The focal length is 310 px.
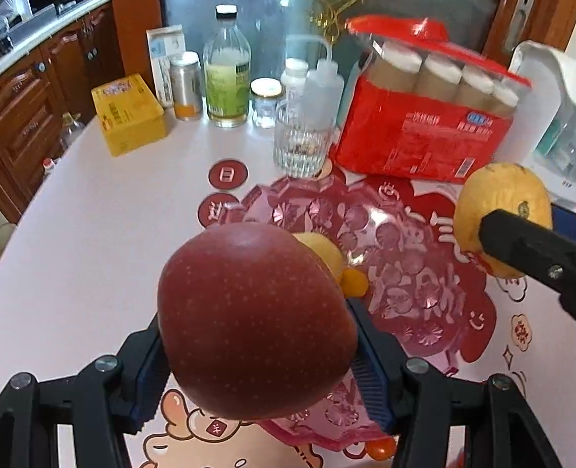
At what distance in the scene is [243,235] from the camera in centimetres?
8.6

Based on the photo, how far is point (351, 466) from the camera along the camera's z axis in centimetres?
23.8

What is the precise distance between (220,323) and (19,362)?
35.7 centimetres

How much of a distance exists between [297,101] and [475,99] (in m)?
0.280

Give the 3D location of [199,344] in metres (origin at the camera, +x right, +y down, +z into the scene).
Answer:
(-0.020, 0.026, 0.068)

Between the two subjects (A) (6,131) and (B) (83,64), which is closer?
(A) (6,131)

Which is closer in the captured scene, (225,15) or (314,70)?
(225,15)

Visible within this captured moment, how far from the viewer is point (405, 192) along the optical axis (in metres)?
0.456

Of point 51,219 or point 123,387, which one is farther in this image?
point 51,219

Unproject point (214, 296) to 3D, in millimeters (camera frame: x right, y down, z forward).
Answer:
(-17, 15, 71)

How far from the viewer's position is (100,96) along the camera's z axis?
44.9cm

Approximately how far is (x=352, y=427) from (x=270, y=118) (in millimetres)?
450

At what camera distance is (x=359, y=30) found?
0.987ft

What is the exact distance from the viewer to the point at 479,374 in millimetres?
302

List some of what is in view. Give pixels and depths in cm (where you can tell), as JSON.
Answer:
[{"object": "white appliance", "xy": [572, 126]}, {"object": "glass tumbler", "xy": [302, 143]}, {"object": "big red apple", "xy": [257, 320], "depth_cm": 7.0}, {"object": "yellow box", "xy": [128, 118], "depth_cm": 41.3}, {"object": "pink glass fruit bowl", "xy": [406, 272]}, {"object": "yellow fruit", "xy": [323, 252]}]

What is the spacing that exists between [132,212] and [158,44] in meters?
0.305

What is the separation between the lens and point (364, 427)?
20.8cm

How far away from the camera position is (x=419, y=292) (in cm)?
31.7
